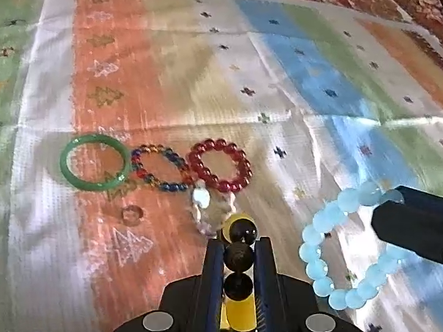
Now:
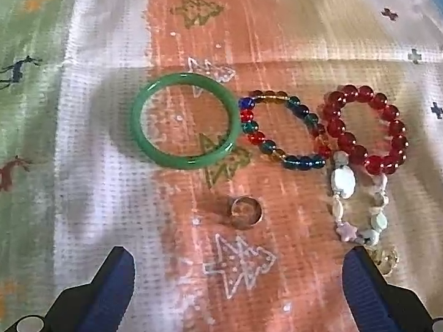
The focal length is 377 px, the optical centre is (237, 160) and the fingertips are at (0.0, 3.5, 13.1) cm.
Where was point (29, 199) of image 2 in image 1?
out of view
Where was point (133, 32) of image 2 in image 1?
[63, 109]
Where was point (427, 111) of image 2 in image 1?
[270, 153]
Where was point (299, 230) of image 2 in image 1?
[170, 227]
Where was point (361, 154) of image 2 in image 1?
[213, 180]
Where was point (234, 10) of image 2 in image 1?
[131, 95]
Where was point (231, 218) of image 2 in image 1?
[123, 220]
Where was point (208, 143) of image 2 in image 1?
[109, 177]
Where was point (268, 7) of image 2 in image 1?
[154, 92]
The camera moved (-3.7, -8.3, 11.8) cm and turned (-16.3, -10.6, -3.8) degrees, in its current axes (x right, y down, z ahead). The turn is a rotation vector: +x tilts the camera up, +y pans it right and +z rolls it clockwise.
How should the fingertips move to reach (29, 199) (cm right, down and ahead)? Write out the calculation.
Same point in image 1: out of view, so can't triangulate
Estimated depth ≈ 20.5 cm
Right of the camera ≈ -12.7 cm
Down from the camera ≈ 2.4 cm
Offset = (right, down, depth) - fingertips = (-12.7, 2.4, 20.5) - (0.0, 3.5, 13.1) = (-12.7, -1.1, 7.4) cm
Between the fingers? no
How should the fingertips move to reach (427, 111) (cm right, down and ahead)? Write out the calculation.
Same point in image 1: (270, 153)
Lens distortion: too large to triangulate
Estimated depth ≈ 28.7 cm
Right of the camera ≈ 16.0 cm
Down from the camera ≈ -4.1 cm
Offset = (right, down, depth) - fingertips = (16.0, -4.1, 28.7) - (0.0, 3.5, 13.1) = (16.0, -7.6, 15.6) cm
Between the fingers? no
